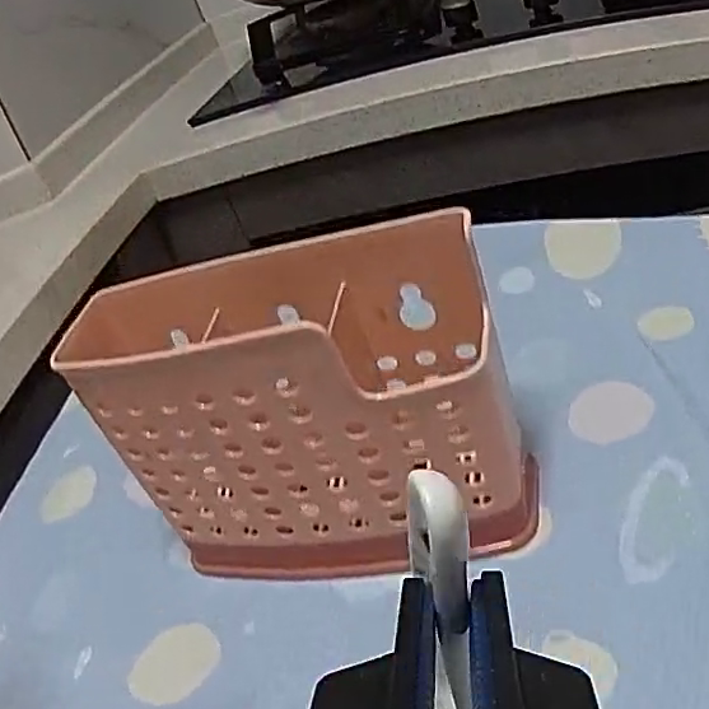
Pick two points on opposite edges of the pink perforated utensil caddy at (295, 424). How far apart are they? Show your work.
Physical size ≈ 15.7 cm
Opposite edges: (256, 252), (330, 576)
Size in the image = √((330 − 256)² + (576 − 252)²) = 332 px
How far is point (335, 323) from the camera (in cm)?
33.4
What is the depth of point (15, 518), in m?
0.476
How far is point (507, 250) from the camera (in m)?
0.528
